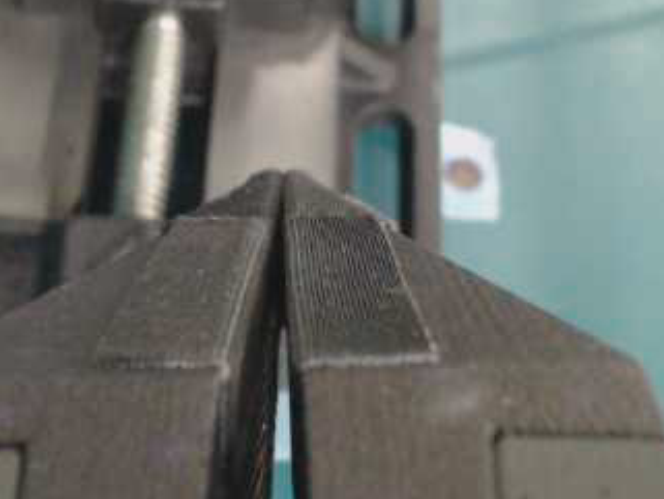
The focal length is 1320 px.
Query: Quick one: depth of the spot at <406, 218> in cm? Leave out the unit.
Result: 31.5
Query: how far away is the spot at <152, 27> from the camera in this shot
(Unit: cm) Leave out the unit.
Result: 29.5
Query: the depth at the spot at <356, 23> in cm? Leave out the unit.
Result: 33.6
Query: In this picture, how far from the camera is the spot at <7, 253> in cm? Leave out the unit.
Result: 28.4
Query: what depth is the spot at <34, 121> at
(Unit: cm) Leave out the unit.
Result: 29.5
